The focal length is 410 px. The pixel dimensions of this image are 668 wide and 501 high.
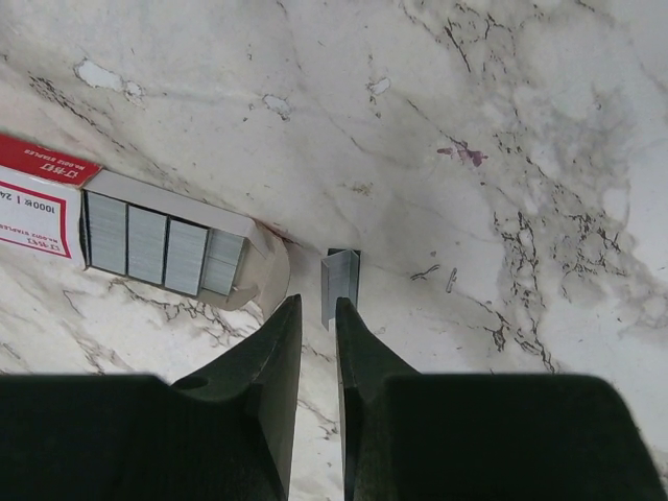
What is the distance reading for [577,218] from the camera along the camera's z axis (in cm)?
13.6

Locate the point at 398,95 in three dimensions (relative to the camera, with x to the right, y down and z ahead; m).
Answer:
(0.017, -0.046, 0.117)

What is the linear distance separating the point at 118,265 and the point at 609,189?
0.558 feet

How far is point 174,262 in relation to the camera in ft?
0.484

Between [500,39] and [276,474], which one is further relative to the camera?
[500,39]

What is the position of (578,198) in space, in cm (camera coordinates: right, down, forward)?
(7.8, -1.8, 13.2)

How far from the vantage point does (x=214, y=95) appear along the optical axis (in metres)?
0.122

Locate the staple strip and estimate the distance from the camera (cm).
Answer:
[340,280], 15.7 cm

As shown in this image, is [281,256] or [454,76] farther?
[281,256]

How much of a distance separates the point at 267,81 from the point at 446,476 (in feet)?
0.374

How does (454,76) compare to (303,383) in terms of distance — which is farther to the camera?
(303,383)

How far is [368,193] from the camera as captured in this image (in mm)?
138

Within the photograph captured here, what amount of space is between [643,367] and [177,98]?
0.215 metres

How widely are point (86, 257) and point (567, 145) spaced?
0.165 metres

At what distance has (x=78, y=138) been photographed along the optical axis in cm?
13.5

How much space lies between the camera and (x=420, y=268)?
0.155 metres

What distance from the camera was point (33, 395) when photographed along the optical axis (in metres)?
0.034

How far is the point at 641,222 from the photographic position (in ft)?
0.442
